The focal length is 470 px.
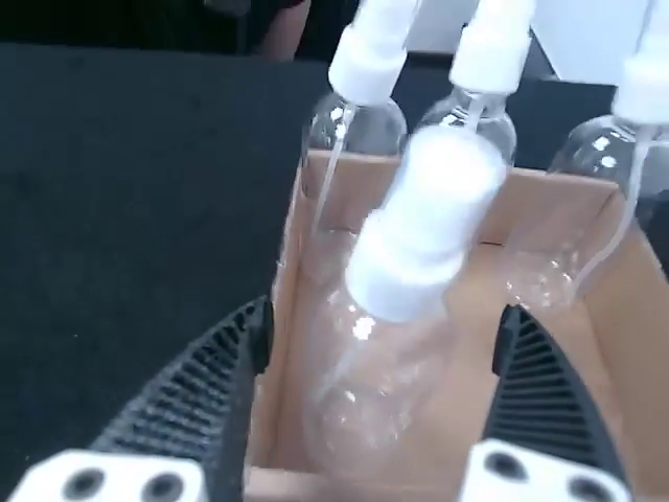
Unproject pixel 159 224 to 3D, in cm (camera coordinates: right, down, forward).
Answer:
(-8.9, -1.1, 25.0)

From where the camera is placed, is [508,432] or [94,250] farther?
[94,250]

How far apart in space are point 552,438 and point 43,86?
362 mm

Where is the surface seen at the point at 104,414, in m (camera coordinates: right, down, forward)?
(-0.090, 0.068, 0.190)

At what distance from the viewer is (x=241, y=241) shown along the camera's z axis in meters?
0.244

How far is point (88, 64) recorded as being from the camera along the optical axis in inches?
13.28

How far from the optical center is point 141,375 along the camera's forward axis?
0.201 meters

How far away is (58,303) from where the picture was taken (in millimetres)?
221

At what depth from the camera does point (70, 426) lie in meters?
0.188

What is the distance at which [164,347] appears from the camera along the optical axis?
0.684ft

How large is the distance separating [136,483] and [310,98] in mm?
279

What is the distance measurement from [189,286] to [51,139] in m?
0.145

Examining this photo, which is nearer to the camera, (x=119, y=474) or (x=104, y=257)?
(x=119, y=474)

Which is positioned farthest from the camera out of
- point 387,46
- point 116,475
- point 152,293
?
point 152,293

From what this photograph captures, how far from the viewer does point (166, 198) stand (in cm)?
26.1

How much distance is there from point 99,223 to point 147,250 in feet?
0.110

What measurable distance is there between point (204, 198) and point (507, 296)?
0.168 m

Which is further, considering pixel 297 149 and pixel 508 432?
pixel 297 149

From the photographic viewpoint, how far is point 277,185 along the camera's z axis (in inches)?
10.50

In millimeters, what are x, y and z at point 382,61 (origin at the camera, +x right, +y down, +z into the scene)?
(19, -66, 172)

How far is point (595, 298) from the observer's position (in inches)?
9.22

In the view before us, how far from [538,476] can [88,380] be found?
0.186 meters

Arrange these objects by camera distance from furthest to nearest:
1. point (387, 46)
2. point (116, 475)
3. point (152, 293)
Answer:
point (152, 293), point (387, 46), point (116, 475)
